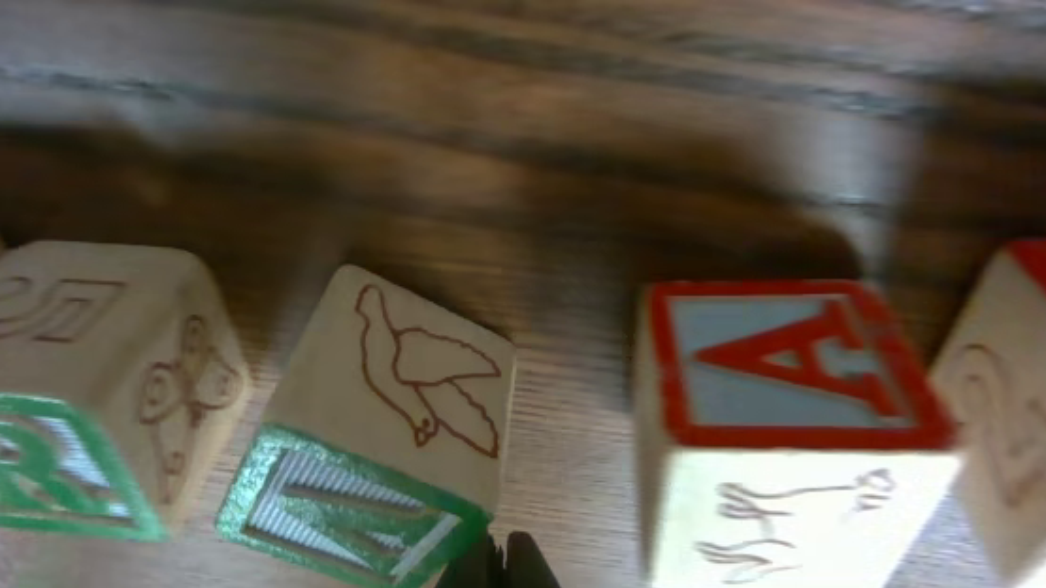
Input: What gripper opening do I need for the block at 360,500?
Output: 3.0 centimetres.
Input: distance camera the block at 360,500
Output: 7.7 centimetres.
